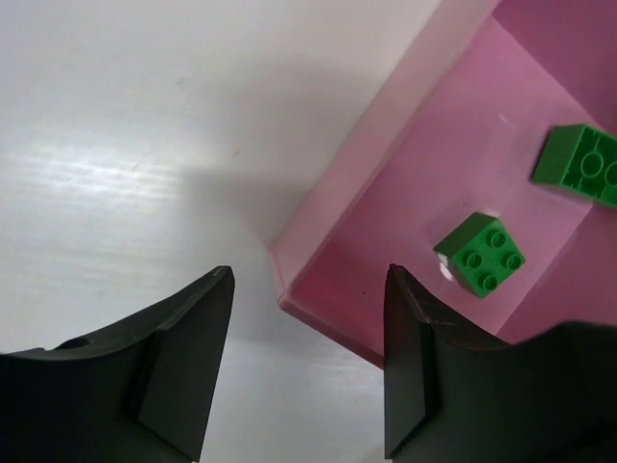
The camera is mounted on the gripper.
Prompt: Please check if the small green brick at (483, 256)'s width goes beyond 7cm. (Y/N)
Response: N.

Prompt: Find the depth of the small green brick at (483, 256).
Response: 19.2cm.

